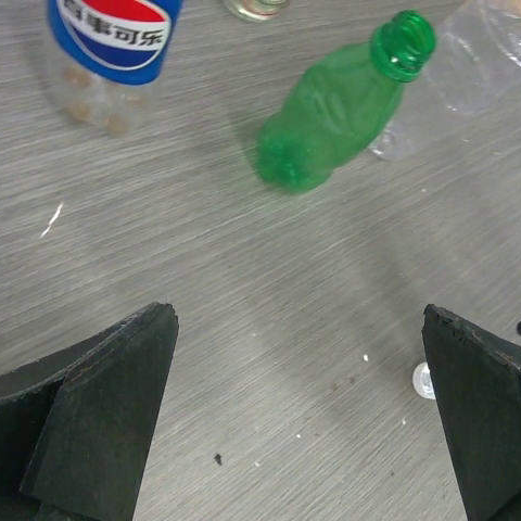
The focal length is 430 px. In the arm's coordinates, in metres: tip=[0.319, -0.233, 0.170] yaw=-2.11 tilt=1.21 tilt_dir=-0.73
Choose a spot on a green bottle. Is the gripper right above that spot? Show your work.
Green bottle: at (346, 97)
Going straight down, the gripper lands at: (197, 349)
Error right in the picture ≈ 0.045 m
Error up in the picture ≈ 0.129 m
Picture right, in the arm's axes = (cos(yaw), sin(yaw)) = (cos(-2.11), sin(-2.11)) = (-0.513, -0.858)
Picture up, in the arm's axes = (-sin(yaw), cos(yaw)) = (0.858, -0.513)
Move = error right · picture right + error up · picture up = 0.045 · (-0.513, -0.858) + 0.129 · (0.858, -0.513) = (0.088, -0.105) m
Goal = tip + move = (0.319, -0.233) + (0.088, -0.105) = (0.407, -0.338) m
Length of the move = √(0.088² + (-0.105)²) = 0.137 m
Lined up (within 0.02 m)? 0.137 ≥ 0.02, so no
